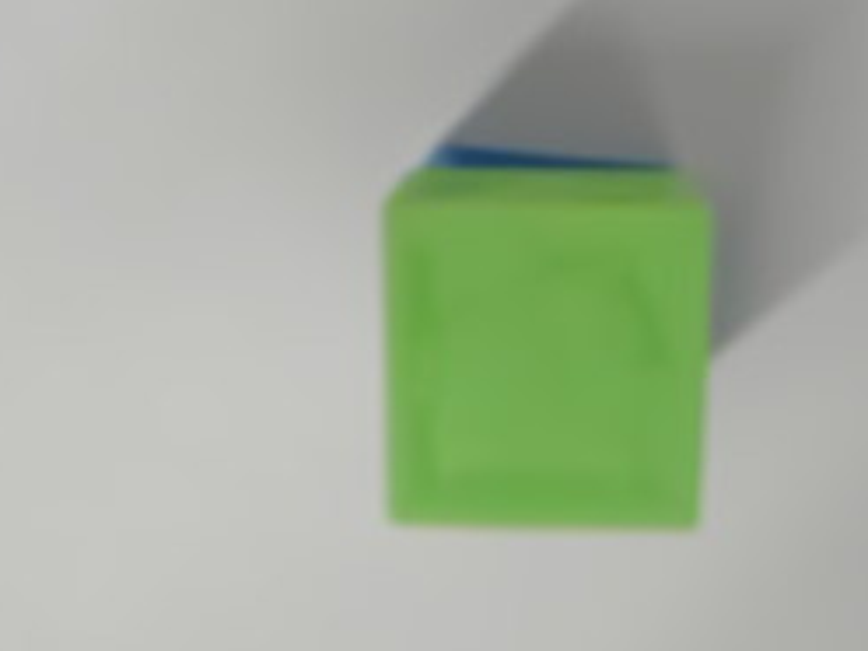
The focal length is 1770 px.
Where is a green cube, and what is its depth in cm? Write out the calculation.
Position in the image: (551, 288)
Opposite edges: (390, 348), (708, 348)
Size in pixels = 708 - 390 = 318 px
Actual size ≈ 5.2 cm
Depth = focal length × actual size / size in pixels = 1770 × 5.2 / 318 = 28.9 cm
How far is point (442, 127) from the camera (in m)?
0.382
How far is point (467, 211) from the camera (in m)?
0.286
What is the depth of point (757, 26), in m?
0.375
